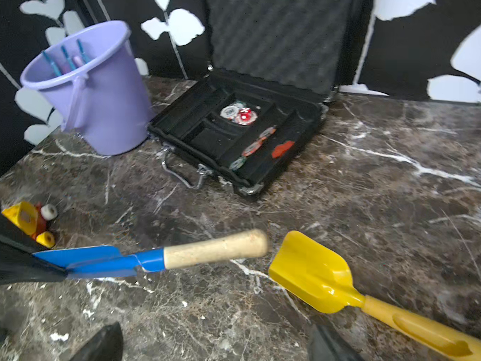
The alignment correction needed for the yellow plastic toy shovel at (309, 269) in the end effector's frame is 11.1 centimeters right and 10.6 centimeters down.
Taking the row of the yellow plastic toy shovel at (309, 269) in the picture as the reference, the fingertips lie below it.
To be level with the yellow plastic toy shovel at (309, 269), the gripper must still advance 15.3 centimeters.
